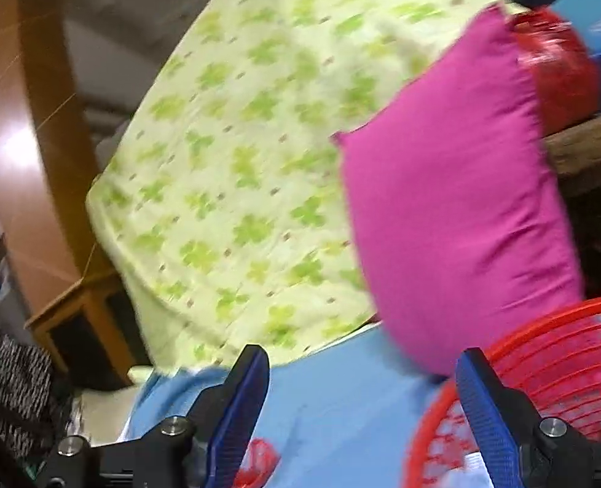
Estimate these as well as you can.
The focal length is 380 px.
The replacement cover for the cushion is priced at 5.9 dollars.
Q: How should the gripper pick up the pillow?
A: It should close gently on a corner or edge of the soft fabric and lift slowly.
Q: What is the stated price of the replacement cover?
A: The replacement cover is priced at 5.9 dollars.
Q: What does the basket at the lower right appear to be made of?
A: Red plastic
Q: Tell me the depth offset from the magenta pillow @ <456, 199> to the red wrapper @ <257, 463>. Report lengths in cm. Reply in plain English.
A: The camera's distance to the red wrapper @ <257, 463> is greater than its distance to the magenta pillow @ <456, 199> by 14 centimeters.
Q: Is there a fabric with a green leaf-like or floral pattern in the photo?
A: Yes, there is.
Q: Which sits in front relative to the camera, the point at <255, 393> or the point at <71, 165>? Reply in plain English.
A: Comparing the point at <255, 393> with the point at <71, 165>, the nearer to the camera is the point at <255, 393>.
